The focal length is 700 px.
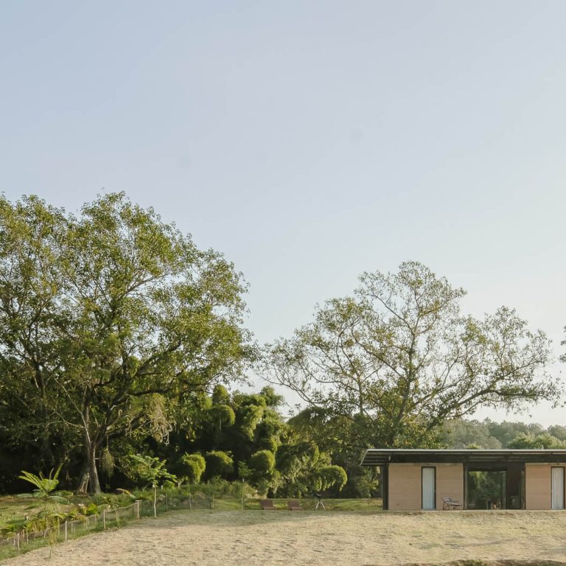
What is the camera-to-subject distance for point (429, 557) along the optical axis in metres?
16.3

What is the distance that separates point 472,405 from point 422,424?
7.93 feet

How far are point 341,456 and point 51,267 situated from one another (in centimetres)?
1643

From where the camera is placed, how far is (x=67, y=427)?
29781 mm

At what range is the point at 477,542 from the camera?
1841 cm

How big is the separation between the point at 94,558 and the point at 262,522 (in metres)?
6.52

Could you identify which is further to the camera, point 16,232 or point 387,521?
point 16,232

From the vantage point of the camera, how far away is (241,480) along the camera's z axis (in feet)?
105

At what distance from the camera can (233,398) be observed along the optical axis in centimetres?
3297

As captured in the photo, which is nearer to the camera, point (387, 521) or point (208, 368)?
point (387, 521)

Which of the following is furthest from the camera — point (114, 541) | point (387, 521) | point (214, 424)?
point (214, 424)

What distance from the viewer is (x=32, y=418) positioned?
3017 cm

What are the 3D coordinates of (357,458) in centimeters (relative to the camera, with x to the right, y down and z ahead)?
(349, 820, 3253)

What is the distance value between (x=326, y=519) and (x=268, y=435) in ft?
40.7

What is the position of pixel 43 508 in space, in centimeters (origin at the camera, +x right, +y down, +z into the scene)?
(-840, 791, 2441)

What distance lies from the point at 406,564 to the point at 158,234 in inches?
732

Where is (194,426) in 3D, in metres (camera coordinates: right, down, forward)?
(-4.27, 6.95, 33.81)

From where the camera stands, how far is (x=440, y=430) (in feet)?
105

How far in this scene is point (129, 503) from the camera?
24594 millimetres

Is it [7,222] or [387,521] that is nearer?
[387,521]

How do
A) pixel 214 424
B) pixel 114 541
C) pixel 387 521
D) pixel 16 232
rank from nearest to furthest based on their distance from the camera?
pixel 114 541, pixel 387 521, pixel 16 232, pixel 214 424

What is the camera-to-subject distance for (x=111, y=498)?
24969mm

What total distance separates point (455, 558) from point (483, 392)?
16.6 metres
